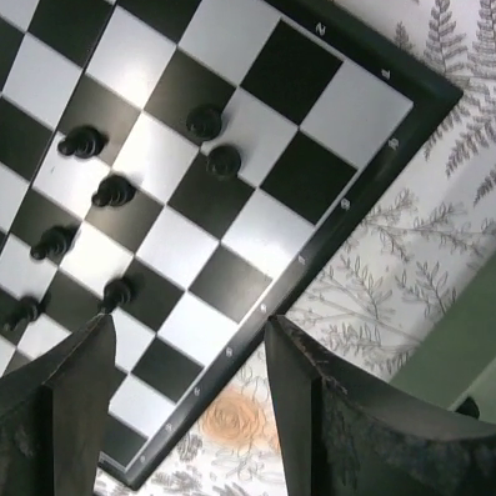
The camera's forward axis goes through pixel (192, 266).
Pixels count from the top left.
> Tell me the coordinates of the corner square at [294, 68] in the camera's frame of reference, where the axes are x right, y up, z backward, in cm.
(4.2, 8.2, -20.2)
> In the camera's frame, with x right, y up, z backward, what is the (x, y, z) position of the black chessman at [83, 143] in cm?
(-5.0, 5.7, -22.4)
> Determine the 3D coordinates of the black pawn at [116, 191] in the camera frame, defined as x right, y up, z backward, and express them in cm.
(-3.6, 3.6, -23.6)
